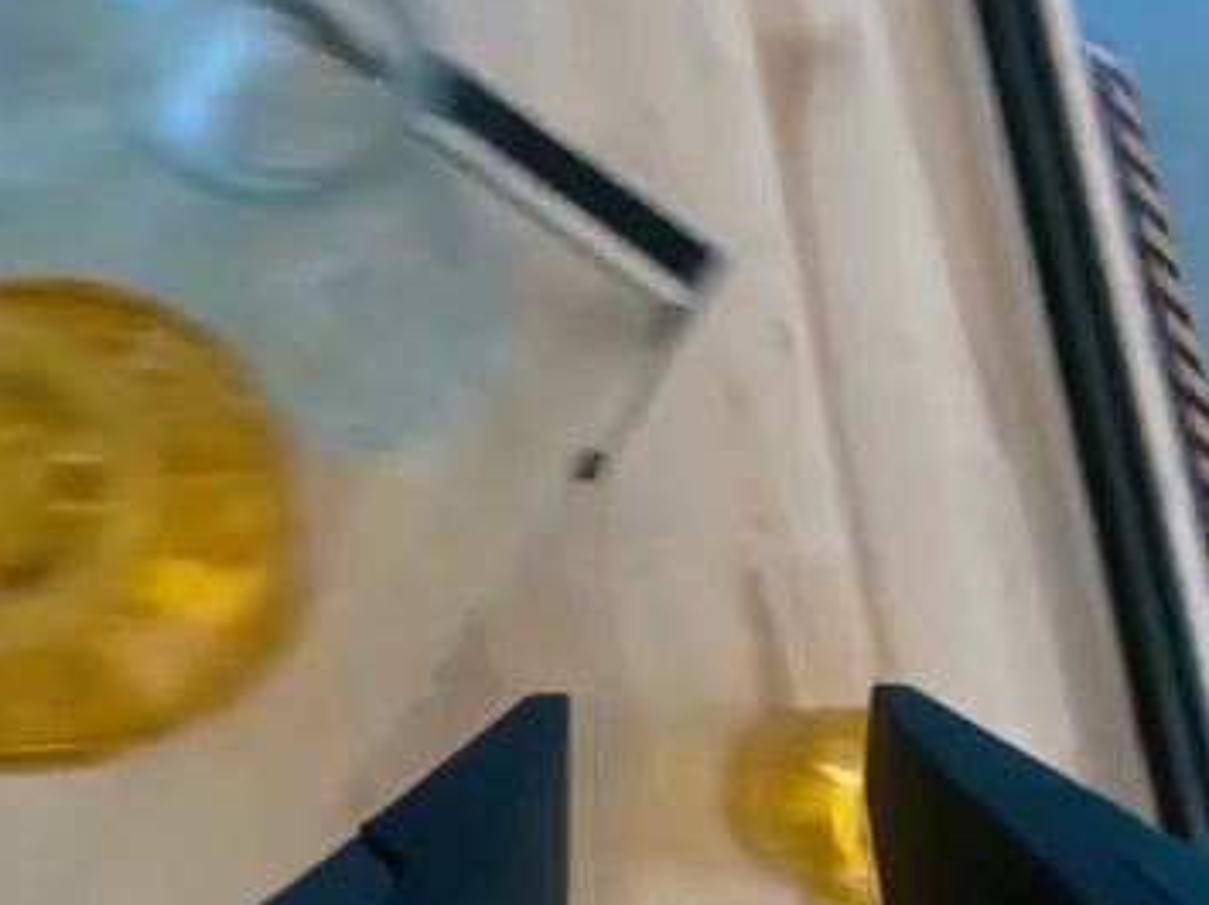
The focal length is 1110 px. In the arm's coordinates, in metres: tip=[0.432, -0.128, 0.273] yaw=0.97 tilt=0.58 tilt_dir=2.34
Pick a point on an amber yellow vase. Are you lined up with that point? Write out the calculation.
Amber yellow vase: at (35, 493)
Going straight down, the gripper lands at: (541, 769)
Gap right in the picture ≈ -0.080 m
Gap up in the picture ≈ 0.030 m
Picture right, in the arm's axes = (cos(yaw), sin(yaw)) = (cos(0.97), sin(0.97)) = (0.565, 0.825)
Picture up, in the arm's axes = (-sin(yaw), cos(yaw)) = (-0.825, 0.565)
Move = gap right · picture right + gap up · picture up = -0.080 · (0.565, 0.825) + 0.030 · (-0.825, 0.565) = (-0.070, -0.049) m
Goal = tip + move = (0.432, -0.128) + (-0.070, -0.049) = (0.362, -0.177) m
Distance to move = √((-0.070)² + (-0.049)²) = 0.085 m
Lined up (within 0.02 m)? 0.085 ≥ 0.02, so no
